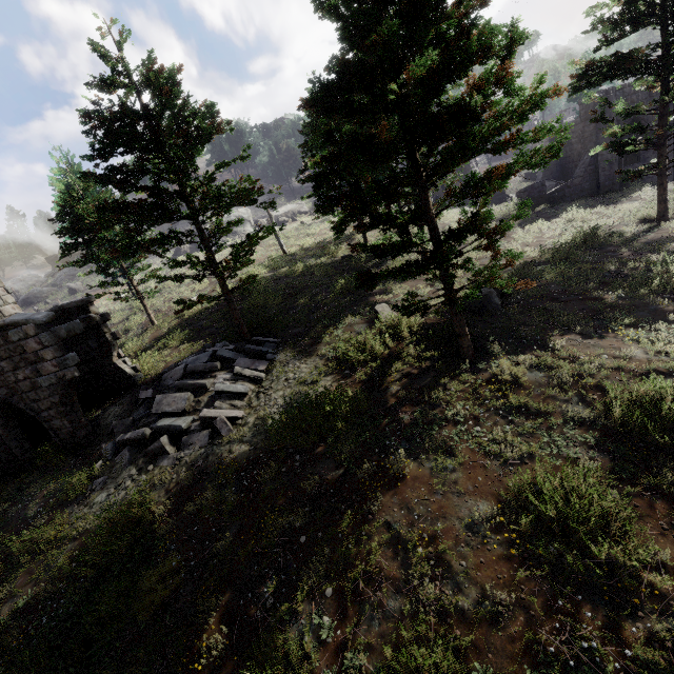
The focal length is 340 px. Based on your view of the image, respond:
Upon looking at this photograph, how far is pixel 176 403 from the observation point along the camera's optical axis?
1105cm

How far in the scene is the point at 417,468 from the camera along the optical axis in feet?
22.0

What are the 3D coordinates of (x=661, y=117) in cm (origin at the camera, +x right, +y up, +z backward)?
(1338, 904, -1388)

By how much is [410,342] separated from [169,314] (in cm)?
1770

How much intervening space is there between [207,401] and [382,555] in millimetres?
7625

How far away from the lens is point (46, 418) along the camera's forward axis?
11.8 m

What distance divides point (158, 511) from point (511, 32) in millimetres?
13006

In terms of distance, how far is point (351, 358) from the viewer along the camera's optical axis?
10.5m

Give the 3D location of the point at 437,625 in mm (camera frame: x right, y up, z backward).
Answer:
(1380, -3953, -4625)

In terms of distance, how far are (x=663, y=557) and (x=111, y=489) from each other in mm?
12045

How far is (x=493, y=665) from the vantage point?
4.09 metres

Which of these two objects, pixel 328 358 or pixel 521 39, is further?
pixel 328 358

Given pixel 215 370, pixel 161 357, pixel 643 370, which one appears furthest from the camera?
pixel 161 357

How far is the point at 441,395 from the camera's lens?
8.30 metres

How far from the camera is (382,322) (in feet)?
40.8

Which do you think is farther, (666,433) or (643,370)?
(643,370)

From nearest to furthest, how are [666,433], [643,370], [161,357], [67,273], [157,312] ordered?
[666,433] < [643,370] < [161,357] < [157,312] < [67,273]

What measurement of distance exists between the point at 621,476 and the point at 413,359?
5232mm

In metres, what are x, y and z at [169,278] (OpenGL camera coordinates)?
(-6.11, 2.13, -12.26)

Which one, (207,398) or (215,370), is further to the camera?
(215,370)

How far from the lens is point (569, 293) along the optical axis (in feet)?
38.0

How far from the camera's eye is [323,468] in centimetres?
765

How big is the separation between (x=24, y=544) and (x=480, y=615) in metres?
11.3
